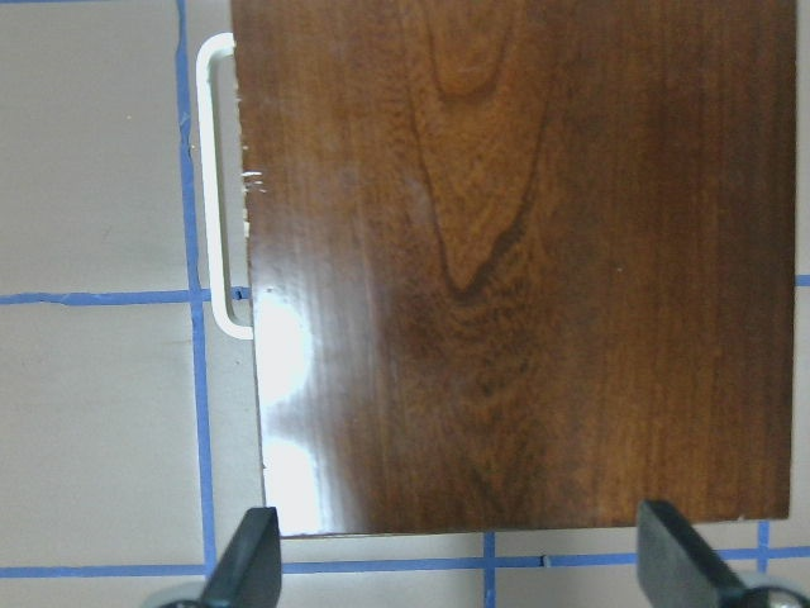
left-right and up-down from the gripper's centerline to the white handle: 11.6 cm to the left; 17.8 cm up.
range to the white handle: 31.5 cm.
